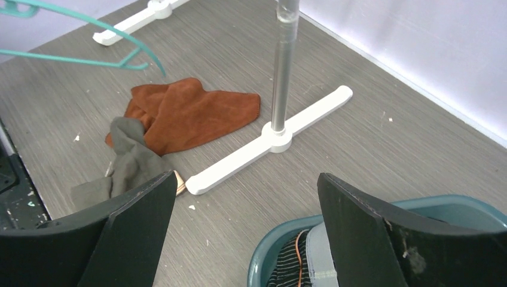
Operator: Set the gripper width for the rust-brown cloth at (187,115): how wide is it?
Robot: 0.140 m
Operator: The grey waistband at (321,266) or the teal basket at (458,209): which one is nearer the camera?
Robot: the grey waistband
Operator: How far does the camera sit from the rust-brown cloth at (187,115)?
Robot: 0.481 m
